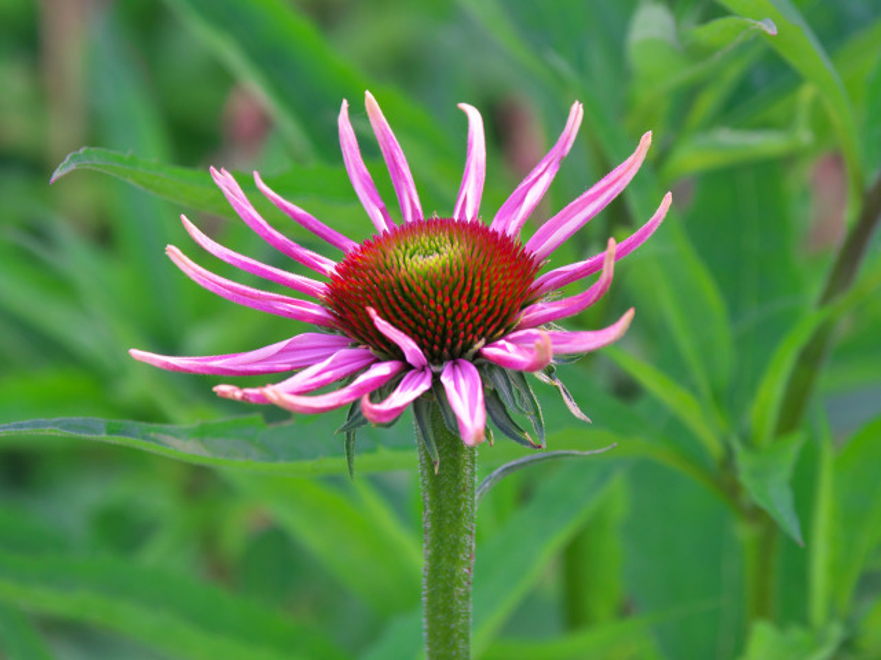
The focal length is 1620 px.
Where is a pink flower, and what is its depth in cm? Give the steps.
Location: (420, 294)
Edges: (131, 352), (651, 233)
Span in the image = √((651 − 131)² + (352 − 233)²) = 533 px
True span ≈ 7.9 cm
Distance = focal length × true span / span in the image = 1620 × 7.9 / 533 = 24.0 cm
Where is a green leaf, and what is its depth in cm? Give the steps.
Location: (204, 186)
Edges: (55, 169), (353, 194)
Span in the image = √((353 − 55)² + (194 − 169)²) = 299 px
True span ≈ 4.9 cm
Distance = focal length × true span / span in the image = 1620 × 4.9 / 299 = 26.5 cm
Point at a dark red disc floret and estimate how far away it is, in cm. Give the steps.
Location: (434, 288)
Edges: (324, 301), (533, 277)
Span in the image = √((533 − 324)² + (301 − 277)²) = 210 px
True span ≈ 3.2 cm
Distance = focal length × true span / span in the image = 1620 × 3.2 / 210 = 24.7 cm
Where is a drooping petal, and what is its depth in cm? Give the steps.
Location: (256, 358)
Edges: (135, 358), (350, 341)
Span in the image = √((350 − 135)² + (358 − 341)²) = 216 px
True span ≈ 3.1 cm
Distance = focal length × true span / span in the image = 1620 × 3.1 / 216 = 23.2 cm
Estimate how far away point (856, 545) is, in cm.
31.9
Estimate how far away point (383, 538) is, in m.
0.382
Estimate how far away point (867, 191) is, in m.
0.302
